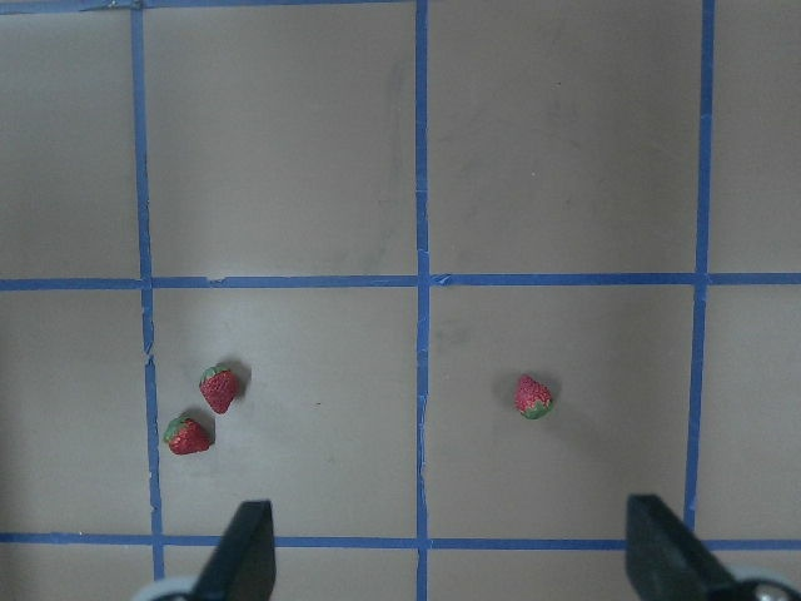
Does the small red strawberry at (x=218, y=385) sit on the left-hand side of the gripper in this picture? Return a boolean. True
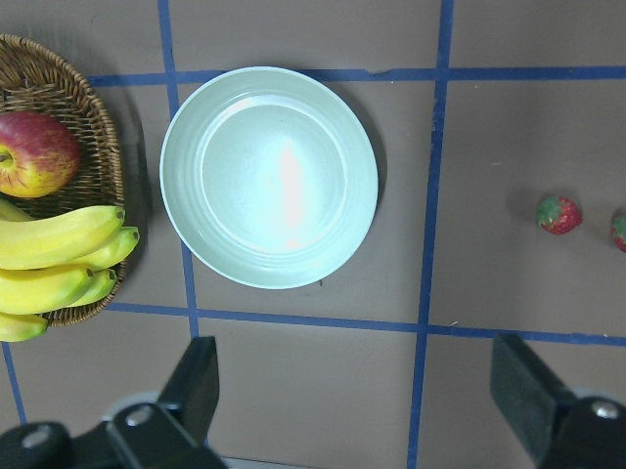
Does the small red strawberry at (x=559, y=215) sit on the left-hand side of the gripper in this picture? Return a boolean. False
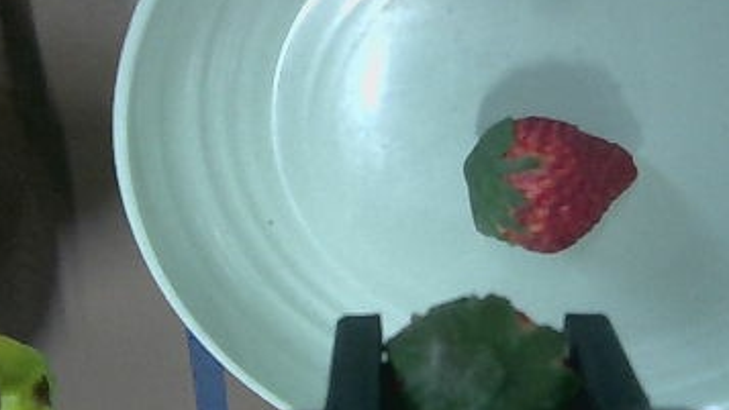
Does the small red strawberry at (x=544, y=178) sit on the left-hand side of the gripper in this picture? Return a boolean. False
